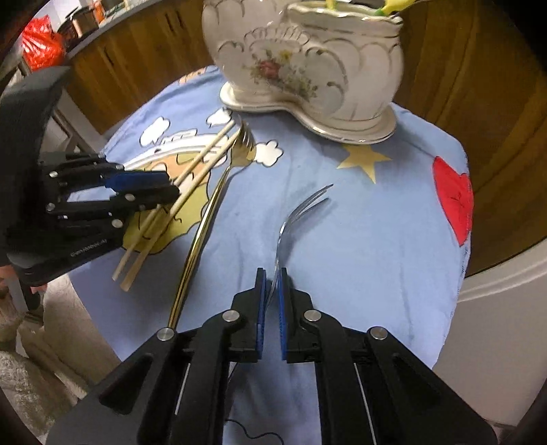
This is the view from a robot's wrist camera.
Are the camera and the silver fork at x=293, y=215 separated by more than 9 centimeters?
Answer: yes
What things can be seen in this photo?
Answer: There is a painted tabletop with a white and gold container, a pair of light wooden sticks, a dark-handled fork, a metal utensil and black gripper parts.
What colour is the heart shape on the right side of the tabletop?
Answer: The heart shape is red.
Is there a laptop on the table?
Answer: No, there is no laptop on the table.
